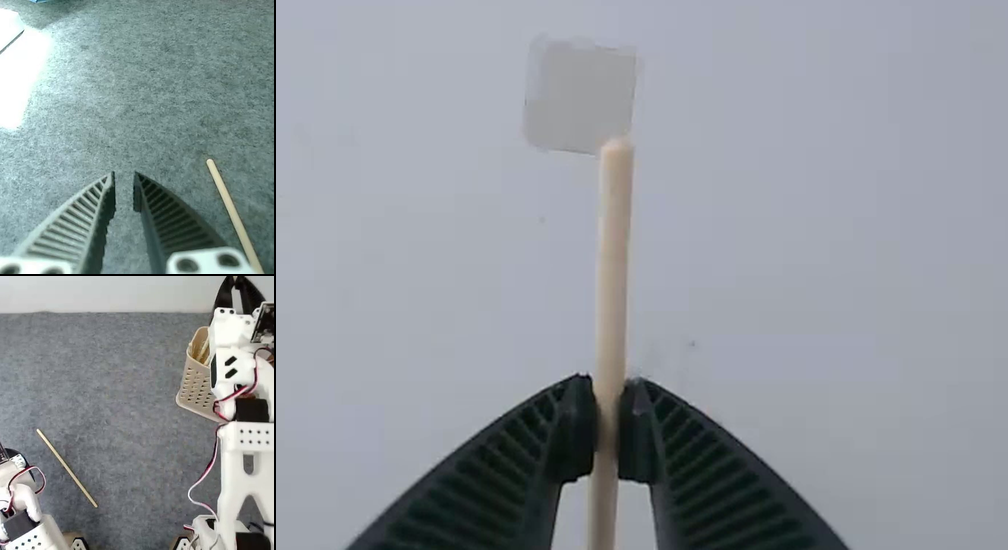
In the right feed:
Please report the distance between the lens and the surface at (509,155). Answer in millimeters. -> 365 millimeters
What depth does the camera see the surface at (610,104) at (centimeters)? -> 35.8 centimeters
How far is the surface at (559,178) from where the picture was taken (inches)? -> 14.4 inches
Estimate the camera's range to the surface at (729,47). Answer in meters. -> 0.349 meters
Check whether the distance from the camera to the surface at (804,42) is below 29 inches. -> yes
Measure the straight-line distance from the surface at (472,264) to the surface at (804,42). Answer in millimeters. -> 220 millimeters
